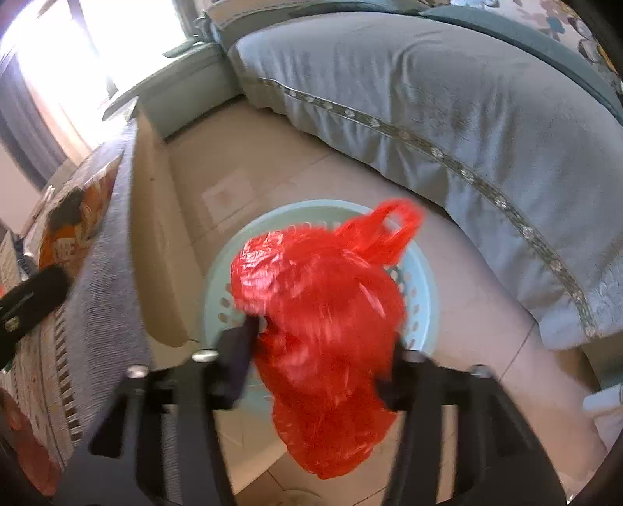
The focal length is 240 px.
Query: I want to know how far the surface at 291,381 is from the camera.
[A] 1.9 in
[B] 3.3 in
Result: B
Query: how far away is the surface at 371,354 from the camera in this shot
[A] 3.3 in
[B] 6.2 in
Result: A
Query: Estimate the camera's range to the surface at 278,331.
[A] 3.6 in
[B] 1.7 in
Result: A
